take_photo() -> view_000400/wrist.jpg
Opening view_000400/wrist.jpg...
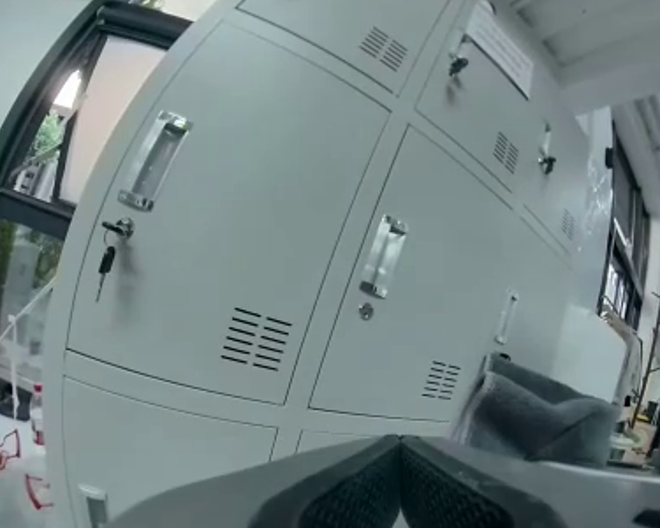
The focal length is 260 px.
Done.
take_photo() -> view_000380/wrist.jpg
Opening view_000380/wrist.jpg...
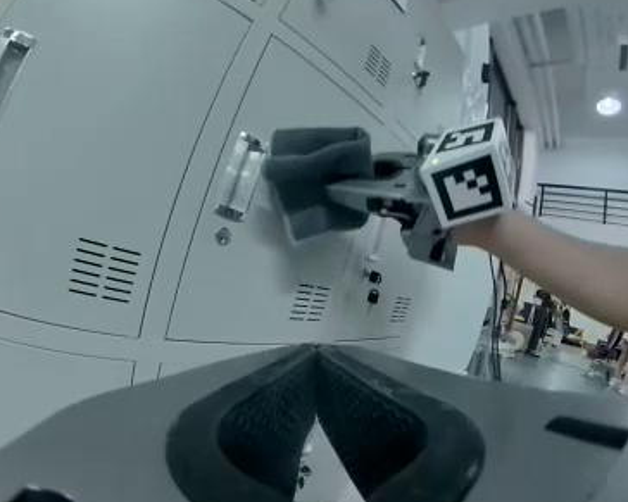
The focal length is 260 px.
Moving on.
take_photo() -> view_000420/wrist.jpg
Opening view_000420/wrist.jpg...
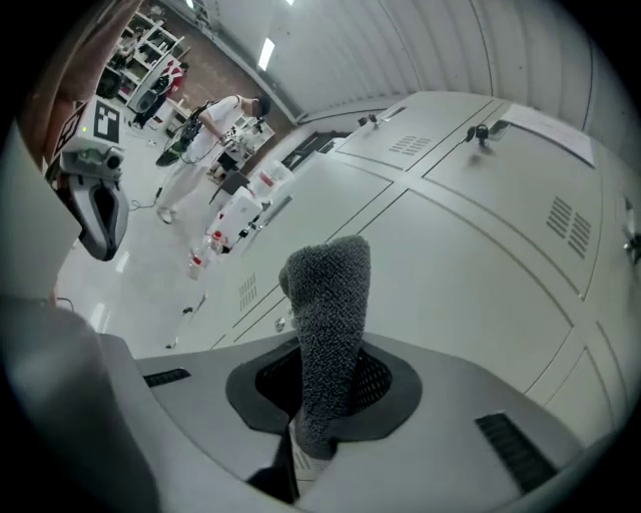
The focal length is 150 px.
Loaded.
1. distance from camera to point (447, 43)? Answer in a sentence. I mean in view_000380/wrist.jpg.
Measured from the camera, point (447, 43) is 22.3 inches away.
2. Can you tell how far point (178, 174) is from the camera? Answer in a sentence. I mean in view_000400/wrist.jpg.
The range from the camera to point (178, 174) is 11.1 inches.
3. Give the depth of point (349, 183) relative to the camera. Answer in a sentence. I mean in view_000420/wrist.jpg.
Seen from the camera, point (349, 183) lies at a depth of 10.9 inches.
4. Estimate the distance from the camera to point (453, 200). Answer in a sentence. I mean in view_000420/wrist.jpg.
The estimated depth of point (453, 200) from the camera is 6.0 inches.
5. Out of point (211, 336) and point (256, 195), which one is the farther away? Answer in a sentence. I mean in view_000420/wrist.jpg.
Seen from the camera, of point (211, 336) and point (256, 195) the further one is point (256, 195).
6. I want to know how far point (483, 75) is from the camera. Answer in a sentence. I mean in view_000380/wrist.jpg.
The camera depth at point (483, 75) is 74.3 inches.
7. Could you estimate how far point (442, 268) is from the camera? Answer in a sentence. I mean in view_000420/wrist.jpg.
The depth of point (442, 268) is 5.2 inches.
